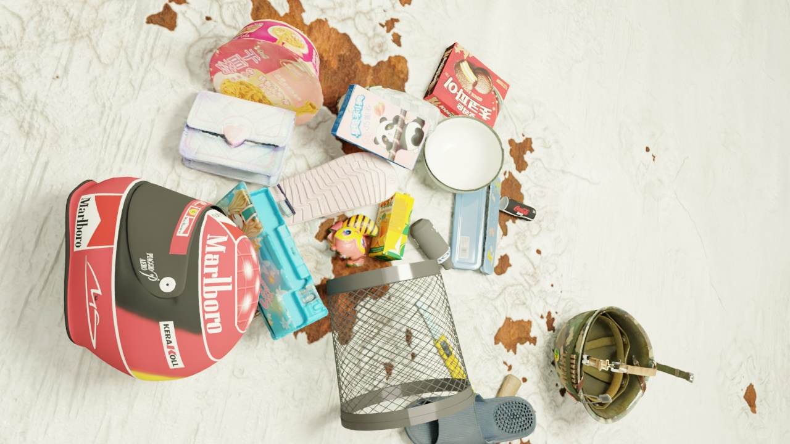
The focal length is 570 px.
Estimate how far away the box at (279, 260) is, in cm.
84.3
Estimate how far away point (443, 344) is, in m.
1.069
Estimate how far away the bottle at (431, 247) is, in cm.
107.1
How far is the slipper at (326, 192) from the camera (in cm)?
97.4
